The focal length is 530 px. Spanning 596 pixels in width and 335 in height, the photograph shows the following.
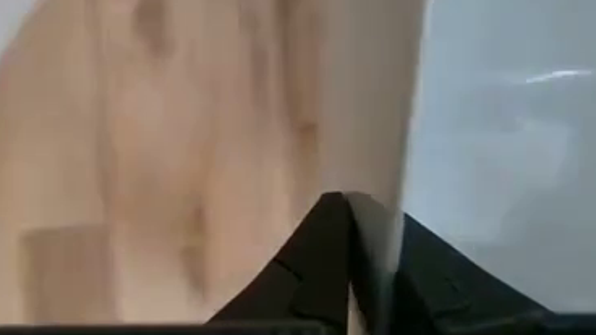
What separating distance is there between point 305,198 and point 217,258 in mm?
55

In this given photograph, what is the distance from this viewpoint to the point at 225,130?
276mm

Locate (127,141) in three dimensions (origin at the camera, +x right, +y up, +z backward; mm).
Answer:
(-87, 13, -265)

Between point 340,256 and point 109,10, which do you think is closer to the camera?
point 340,256

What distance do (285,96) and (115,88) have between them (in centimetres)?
8.8

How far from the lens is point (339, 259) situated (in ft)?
0.248

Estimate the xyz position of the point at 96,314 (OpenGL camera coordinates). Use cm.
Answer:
(-9.9, -7.2, -26.3)

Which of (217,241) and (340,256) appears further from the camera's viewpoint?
(217,241)

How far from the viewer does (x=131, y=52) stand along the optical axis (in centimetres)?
26.5

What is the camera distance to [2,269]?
254 mm

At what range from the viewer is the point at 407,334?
0.237 ft

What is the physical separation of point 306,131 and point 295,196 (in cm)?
3.5

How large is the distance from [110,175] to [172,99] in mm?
49

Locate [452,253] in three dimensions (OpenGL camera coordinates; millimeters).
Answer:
(23, -12, -78)

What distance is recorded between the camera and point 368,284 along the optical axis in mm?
90

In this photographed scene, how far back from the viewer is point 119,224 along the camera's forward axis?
0.265 metres

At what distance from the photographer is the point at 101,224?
263 mm

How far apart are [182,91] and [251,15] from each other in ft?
0.183

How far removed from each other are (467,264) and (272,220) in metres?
0.211

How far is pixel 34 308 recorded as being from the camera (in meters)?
0.257

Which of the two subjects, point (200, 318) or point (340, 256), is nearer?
point (340, 256)
